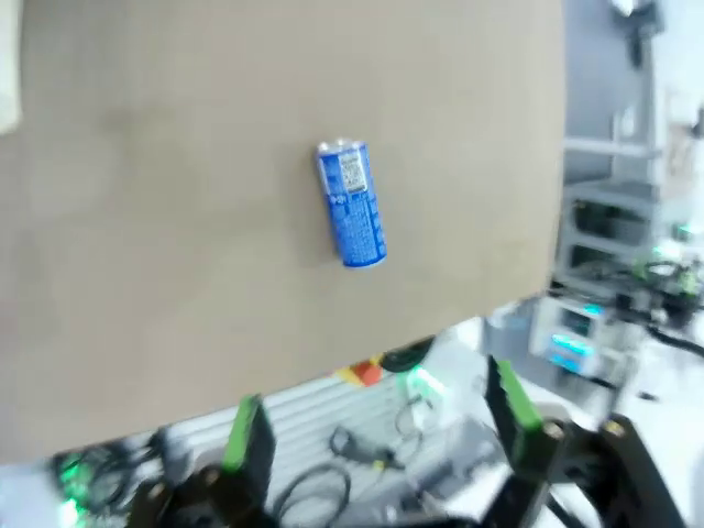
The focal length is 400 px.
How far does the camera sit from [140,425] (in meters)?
0.338

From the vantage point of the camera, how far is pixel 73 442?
296 mm
